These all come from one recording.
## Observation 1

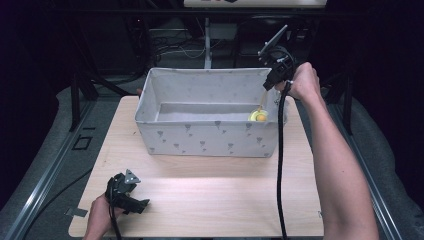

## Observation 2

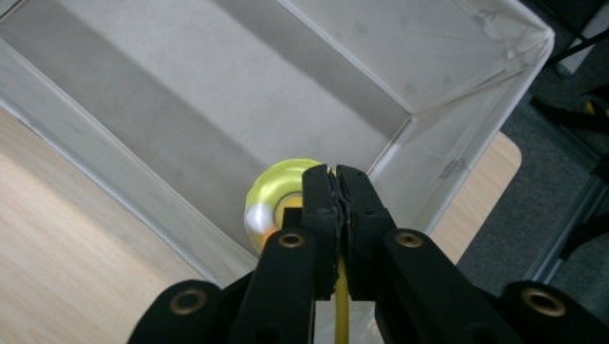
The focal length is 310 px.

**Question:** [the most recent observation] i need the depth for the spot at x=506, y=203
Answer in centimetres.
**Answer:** 109.7 centimetres

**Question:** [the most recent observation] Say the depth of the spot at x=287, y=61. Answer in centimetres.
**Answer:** 39.2 centimetres

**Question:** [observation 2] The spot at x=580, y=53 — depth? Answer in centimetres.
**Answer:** 115.2 centimetres

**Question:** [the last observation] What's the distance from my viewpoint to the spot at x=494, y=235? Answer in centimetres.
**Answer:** 107.9 centimetres

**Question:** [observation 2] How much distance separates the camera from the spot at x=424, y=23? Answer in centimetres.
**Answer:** 28.7 centimetres

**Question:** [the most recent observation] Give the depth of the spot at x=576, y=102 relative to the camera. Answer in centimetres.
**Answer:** 117.3 centimetres

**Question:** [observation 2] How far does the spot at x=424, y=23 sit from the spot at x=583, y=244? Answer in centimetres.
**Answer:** 126.5 centimetres

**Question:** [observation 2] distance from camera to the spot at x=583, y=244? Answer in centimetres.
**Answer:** 110.2 centimetres

